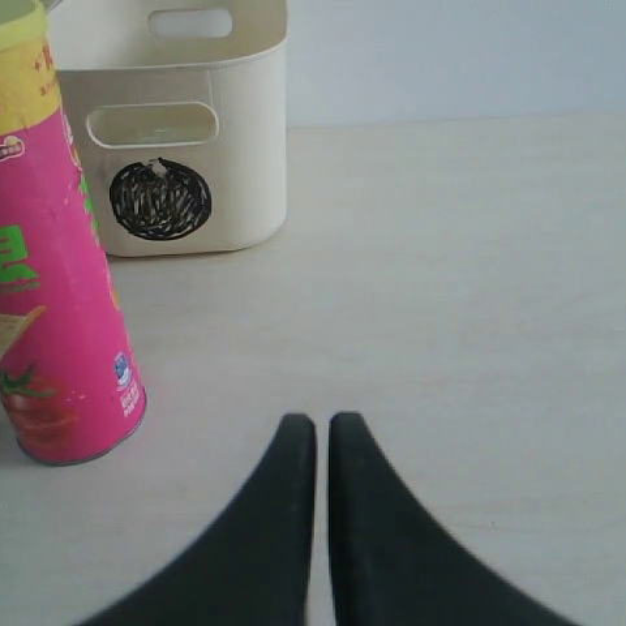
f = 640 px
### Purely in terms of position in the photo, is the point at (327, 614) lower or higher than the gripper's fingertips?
lower

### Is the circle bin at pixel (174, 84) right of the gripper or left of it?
left

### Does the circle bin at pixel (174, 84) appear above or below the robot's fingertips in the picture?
above

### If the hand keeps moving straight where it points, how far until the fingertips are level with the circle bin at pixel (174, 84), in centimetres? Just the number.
29.8

